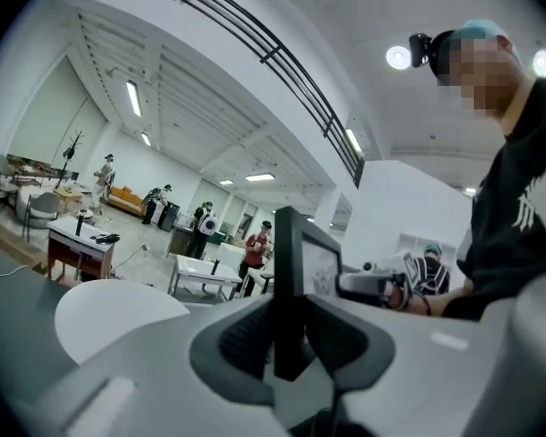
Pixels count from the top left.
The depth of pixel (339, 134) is 2.5 meters.
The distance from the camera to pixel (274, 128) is 1.7 meters.
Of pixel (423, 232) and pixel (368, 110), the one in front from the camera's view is pixel (423, 232).
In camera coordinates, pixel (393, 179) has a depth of 2.4 meters.
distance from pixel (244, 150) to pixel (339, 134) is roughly 2.0 meters
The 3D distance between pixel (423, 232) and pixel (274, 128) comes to 2.9 meters.
